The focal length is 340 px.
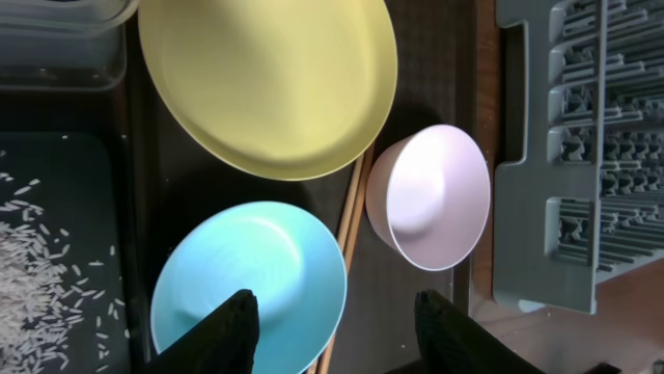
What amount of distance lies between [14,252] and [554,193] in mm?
420

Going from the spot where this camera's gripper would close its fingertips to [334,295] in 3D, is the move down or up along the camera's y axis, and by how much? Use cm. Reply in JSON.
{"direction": "down", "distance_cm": 4.2}

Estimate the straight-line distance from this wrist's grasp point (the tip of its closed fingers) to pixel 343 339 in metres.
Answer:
0.219

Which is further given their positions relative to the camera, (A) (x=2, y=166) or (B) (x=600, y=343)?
(B) (x=600, y=343)

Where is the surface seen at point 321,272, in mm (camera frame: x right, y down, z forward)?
(-10, 62, 246)

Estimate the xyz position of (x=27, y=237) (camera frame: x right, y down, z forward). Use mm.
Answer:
(-168, 27, 182)

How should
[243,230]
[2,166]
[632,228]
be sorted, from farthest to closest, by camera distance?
[632,228] > [243,230] > [2,166]

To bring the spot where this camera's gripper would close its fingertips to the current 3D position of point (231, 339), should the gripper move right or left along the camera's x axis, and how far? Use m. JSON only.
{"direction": "left", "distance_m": 0.023}

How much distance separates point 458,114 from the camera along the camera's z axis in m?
0.346

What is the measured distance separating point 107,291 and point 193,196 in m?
0.075

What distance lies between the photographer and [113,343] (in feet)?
0.675

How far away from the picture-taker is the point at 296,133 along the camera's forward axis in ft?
0.839

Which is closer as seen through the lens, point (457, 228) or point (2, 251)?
point (2, 251)

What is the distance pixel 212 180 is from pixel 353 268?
14.0cm

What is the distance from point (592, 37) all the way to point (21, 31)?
42.1cm

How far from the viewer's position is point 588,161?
307mm

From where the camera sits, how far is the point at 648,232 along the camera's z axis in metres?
0.462

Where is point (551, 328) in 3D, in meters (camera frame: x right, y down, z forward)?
(0.305, 0.198, 0.470)

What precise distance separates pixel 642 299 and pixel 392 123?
2.221 feet

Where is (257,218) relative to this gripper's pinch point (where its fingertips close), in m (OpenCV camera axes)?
(-0.054, -0.012, 0.144)

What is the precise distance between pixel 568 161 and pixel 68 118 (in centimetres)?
40.1

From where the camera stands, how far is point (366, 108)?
0.279 metres

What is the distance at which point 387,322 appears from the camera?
12.38 inches

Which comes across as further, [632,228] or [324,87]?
[632,228]

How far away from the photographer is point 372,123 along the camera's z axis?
0.899 ft

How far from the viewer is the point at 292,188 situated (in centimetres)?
25.9

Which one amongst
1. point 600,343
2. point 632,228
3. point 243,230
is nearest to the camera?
point 243,230
